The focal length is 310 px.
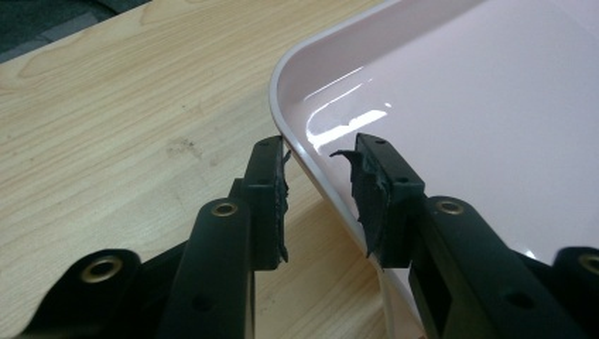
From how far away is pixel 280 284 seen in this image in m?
0.19

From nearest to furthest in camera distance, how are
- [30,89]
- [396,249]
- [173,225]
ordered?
[396,249] < [173,225] < [30,89]

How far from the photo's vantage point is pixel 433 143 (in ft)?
0.58

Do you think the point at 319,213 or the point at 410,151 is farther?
the point at 319,213

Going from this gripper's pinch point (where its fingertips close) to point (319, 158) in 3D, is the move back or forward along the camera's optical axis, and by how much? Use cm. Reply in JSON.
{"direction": "forward", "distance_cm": 6.0}

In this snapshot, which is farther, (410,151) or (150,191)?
(150,191)

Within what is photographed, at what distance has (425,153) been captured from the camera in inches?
6.95

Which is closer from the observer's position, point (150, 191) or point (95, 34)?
point (150, 191)

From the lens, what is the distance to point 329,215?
0.688 ft

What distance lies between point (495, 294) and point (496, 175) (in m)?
0.15

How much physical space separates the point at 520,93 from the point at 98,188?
279 millimetres

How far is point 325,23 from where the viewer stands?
26.4cm

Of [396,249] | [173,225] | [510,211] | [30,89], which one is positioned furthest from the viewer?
[30,89]

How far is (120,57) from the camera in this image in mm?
234

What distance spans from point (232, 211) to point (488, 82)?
0.19 meters

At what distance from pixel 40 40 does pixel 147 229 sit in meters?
1.17

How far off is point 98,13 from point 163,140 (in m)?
1.13

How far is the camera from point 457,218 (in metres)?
0.07

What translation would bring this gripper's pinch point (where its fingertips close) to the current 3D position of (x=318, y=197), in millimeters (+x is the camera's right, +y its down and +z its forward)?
(8, 24, 105)

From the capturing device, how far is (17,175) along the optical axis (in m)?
0.20

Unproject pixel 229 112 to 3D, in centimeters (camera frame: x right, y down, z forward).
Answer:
(-5.2, -4.3, 22.8)

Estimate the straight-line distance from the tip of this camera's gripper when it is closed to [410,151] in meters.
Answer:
0.09

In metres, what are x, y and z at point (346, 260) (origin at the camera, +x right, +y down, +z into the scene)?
(0.031, 0.060, 0.201)

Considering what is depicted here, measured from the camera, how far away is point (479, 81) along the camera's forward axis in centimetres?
19.0

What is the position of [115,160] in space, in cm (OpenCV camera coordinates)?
(-12.6, -0.7, 20.8)

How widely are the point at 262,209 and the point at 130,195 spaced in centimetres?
15.6

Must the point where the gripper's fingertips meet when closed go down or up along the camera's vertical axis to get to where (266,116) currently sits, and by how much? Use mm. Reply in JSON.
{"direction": "up", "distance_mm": 35}
